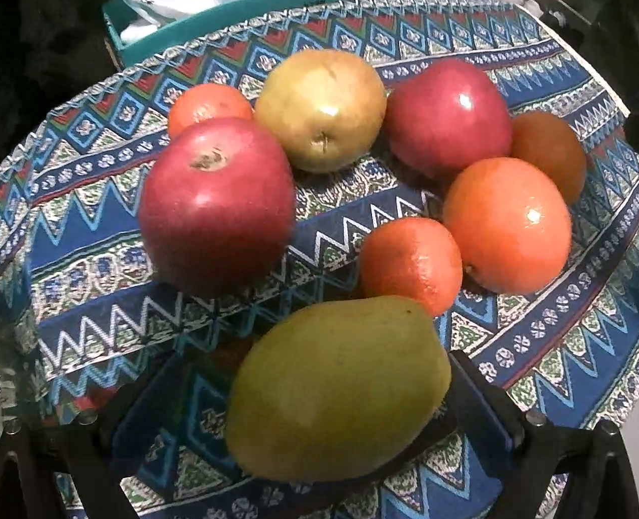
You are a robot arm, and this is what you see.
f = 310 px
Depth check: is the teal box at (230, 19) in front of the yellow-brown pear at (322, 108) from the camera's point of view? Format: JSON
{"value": false}
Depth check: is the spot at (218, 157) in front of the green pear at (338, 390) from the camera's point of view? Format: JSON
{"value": false}
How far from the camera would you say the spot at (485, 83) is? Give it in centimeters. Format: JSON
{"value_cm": 12.4}
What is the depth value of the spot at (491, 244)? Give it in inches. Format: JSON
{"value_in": 4.4}
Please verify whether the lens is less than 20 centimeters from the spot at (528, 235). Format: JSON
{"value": true}
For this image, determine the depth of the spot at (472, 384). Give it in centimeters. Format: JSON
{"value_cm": 8.2}
